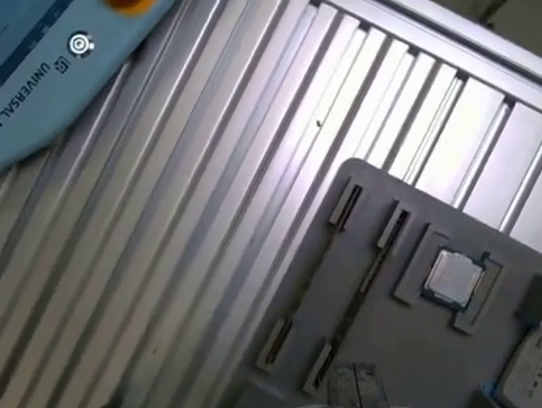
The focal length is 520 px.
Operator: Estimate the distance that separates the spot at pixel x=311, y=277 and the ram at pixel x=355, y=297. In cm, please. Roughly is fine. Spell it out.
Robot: three centimetres
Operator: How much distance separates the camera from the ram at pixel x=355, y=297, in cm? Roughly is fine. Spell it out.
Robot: thirty-six centimetres
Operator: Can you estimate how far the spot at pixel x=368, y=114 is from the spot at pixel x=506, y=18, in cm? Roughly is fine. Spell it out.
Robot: eighty centimetres
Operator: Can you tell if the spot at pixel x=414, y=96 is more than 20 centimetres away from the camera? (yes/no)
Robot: yes
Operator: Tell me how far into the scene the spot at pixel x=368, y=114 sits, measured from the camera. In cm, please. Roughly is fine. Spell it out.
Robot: thirty-seven centimetres
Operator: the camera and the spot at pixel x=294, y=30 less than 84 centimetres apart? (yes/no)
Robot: yes
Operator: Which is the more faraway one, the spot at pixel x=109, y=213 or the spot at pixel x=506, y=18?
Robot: the spot at pixel x=506, y=18
